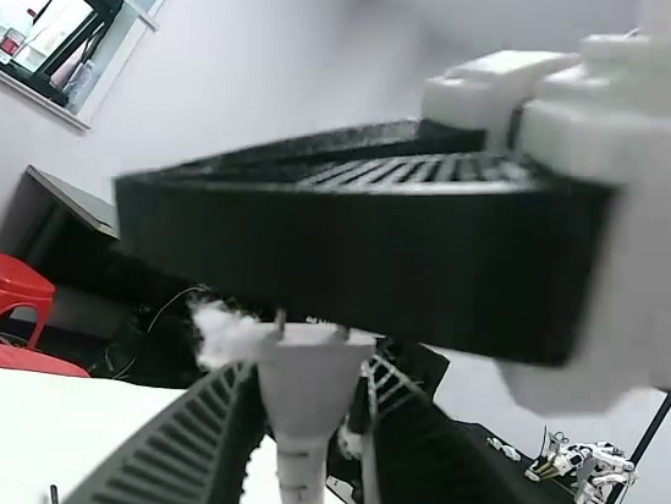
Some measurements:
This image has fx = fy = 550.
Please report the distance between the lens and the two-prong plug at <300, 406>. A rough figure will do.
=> It's about 0.1m away.
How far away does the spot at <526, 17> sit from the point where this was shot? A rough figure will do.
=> Its depth is about 2.2m.
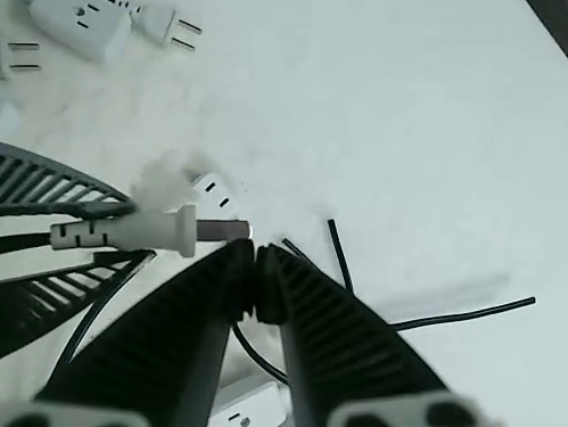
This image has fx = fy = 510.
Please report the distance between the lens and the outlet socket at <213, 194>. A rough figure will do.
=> It's about 0.3m away.
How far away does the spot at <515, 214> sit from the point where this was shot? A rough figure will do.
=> Its depth is about 0.4m.
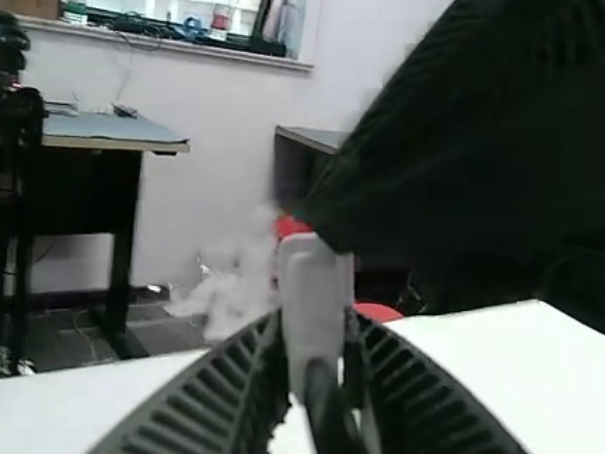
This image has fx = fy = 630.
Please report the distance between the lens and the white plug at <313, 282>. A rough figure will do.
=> It's about 0.1m away.
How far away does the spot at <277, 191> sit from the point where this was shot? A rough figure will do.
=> Its depth is about 2.6m.
